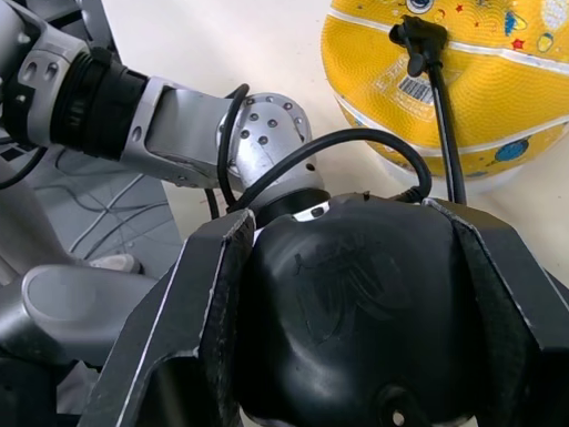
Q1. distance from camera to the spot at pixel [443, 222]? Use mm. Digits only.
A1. 80

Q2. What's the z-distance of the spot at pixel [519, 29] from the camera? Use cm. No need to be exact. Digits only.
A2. 19

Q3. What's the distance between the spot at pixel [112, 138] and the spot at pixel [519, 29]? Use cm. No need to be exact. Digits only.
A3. 22

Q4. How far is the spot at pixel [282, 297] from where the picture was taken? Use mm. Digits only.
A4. 73

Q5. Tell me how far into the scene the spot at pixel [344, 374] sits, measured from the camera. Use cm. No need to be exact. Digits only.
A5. 6

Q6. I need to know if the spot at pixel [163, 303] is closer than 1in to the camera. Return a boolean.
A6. false

